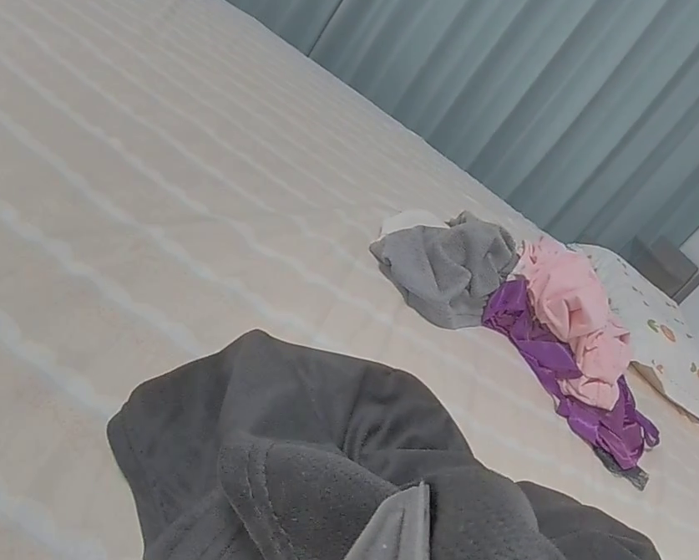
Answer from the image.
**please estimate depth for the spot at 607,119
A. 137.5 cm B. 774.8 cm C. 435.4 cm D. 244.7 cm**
A

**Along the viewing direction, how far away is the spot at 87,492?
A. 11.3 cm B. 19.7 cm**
B

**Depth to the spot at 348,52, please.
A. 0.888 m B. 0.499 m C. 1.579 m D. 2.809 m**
C

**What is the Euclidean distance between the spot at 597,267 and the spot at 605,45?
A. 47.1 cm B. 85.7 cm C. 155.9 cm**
B

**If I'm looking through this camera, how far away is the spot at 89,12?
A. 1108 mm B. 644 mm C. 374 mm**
B

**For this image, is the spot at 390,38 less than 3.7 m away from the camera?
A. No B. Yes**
B

